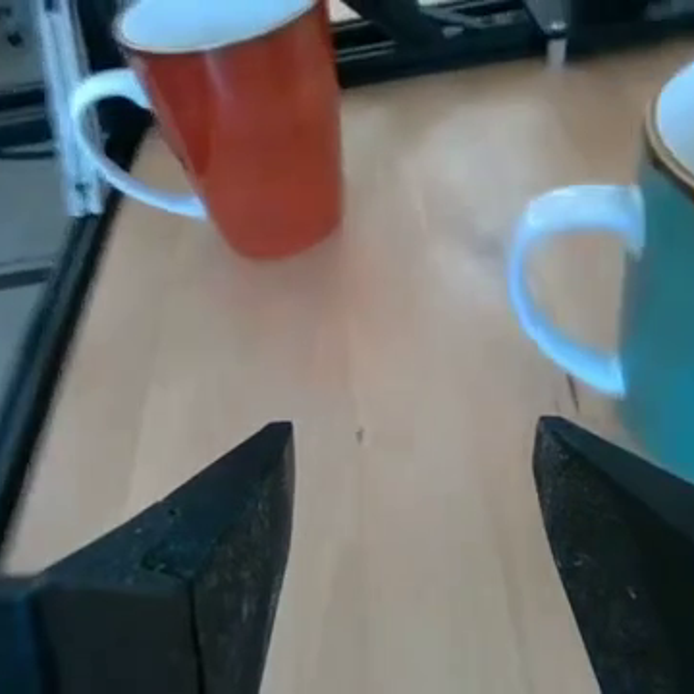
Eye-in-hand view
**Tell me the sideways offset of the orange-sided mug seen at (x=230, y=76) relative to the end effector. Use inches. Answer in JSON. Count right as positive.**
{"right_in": -2.5}

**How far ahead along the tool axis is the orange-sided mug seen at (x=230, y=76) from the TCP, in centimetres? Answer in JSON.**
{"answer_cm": 18.7}

